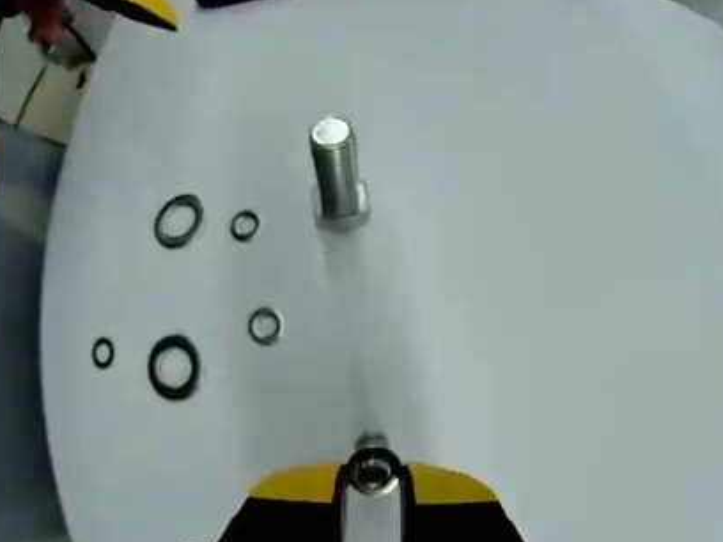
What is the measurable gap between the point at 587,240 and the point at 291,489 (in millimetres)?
207

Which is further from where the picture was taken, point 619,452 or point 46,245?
point 46,245

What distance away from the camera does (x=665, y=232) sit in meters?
0.200

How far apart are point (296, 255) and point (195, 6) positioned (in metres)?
0.317

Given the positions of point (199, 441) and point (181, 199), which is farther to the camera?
point (181, 199)

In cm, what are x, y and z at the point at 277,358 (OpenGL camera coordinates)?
(-4.2, -4.3, -18.0)

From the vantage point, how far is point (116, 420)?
169 millimetres

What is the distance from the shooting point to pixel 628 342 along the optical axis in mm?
177

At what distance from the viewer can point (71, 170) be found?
0.228m

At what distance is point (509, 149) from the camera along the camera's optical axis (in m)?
0.219

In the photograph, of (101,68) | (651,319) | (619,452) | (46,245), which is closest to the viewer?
(619,452)

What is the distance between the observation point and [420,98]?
23.2cm

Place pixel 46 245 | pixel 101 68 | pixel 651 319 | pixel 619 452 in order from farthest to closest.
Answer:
pixel 101 68, pixel 46 245, pixel 651 319, pixel 619 452

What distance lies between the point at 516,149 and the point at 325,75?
0.140 metres

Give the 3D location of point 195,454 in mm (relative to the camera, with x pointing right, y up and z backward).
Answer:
(-86, -93, -164)

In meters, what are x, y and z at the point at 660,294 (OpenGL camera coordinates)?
(0.192, -0.011, -0.186)

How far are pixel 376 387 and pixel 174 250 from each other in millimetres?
137

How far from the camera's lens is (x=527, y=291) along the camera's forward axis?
0.617 ft

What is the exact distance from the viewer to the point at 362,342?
181 millimetres

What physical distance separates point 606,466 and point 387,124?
0.242 meters

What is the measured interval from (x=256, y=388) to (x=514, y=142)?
21.3 centimetres

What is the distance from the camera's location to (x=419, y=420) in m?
0.168

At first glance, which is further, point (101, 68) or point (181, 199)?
point (101, 68)
